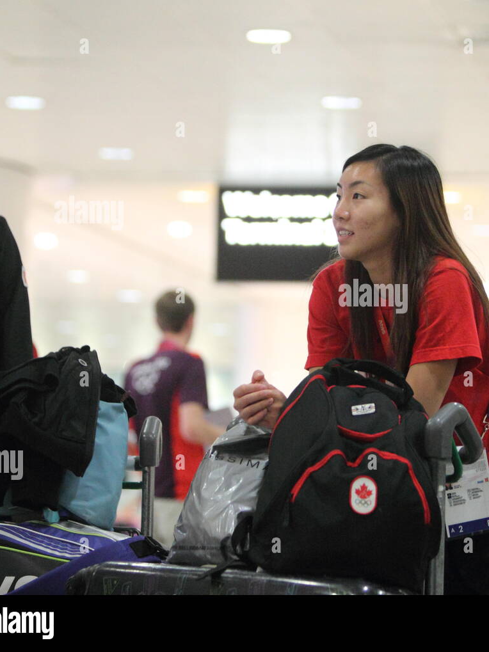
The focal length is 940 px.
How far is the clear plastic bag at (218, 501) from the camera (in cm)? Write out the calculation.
Endpoints: (250, 425), (193, 566)
Physical size ≈ 28.7 cm
Apparent size = √((250 - 193)² + (566 - 425)²) = 152 px
Depth = focal length · physical size / apparent size = 940 · 28.7 / 152 = 177.5 cm
